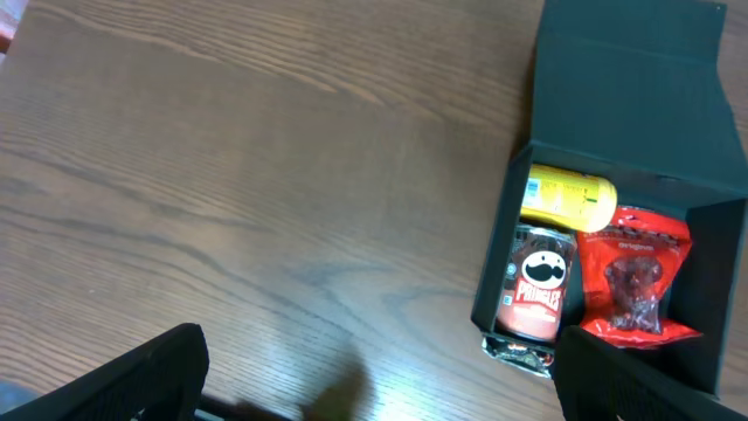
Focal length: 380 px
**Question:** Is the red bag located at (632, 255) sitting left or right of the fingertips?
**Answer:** right

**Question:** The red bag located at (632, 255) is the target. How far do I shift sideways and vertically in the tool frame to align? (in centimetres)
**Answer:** right by 25.3, then down by 13.0

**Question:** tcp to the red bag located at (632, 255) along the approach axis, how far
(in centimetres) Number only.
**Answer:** 24.3

